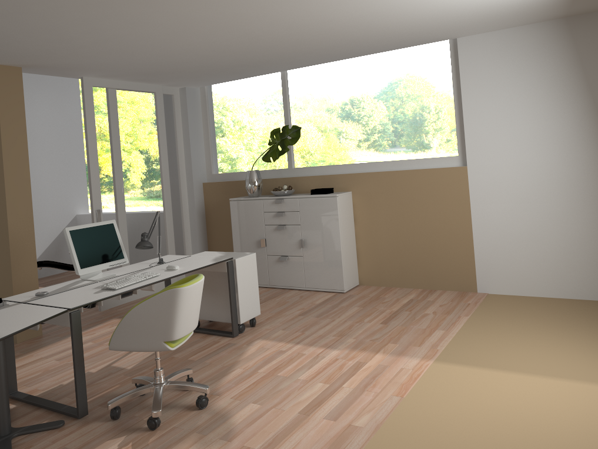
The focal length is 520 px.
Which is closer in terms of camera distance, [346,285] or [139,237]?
[346,285]

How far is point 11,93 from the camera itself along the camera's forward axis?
485 centimetres

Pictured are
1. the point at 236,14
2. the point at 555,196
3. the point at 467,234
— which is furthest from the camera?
the point at 467,234

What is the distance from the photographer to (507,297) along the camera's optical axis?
17.1 feet

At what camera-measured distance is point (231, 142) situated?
6.97 m

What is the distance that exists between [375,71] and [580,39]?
81.9 inches

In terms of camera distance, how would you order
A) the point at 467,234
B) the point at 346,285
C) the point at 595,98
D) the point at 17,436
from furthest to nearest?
the point at 346,285 → the point at 467,234 → the point at 595,98 → the point at 17,436

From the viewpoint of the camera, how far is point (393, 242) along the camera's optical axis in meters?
5.85

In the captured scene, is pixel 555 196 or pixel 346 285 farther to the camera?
pixel 346 285

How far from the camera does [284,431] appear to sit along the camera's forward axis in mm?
3042

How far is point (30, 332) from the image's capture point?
513 cm

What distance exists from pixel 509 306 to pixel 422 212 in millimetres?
1277

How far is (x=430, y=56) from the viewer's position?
541 cm

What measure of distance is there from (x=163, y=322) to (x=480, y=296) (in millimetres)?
3384

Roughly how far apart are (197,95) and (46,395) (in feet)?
14.6

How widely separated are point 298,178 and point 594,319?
11.2 ft

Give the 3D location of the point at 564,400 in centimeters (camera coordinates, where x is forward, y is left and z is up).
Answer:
(312, -152, -100)

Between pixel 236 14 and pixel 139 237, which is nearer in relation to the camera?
pixel 236 14

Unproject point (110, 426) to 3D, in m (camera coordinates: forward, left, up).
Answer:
(3.27, 1.13, -1.19)

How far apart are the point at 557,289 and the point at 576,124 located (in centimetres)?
157

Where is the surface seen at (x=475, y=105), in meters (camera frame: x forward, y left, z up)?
(5.15, -1.79, 1.20)

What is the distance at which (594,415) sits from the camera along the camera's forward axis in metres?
2.93

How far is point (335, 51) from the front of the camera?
5.33 metres
